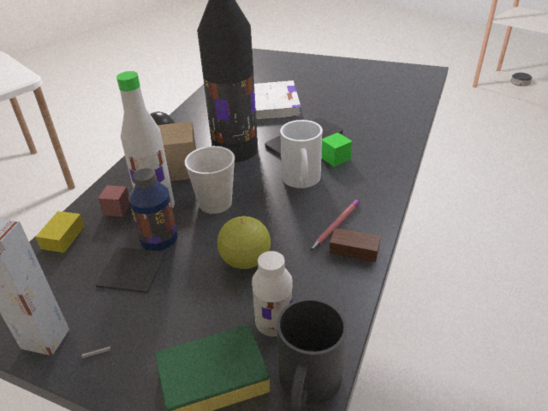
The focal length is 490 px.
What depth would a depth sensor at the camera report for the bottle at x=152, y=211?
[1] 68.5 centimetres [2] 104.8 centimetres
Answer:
1
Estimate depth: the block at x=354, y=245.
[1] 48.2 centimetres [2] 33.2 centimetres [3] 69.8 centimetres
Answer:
3
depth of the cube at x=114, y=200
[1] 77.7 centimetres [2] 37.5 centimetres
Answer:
1
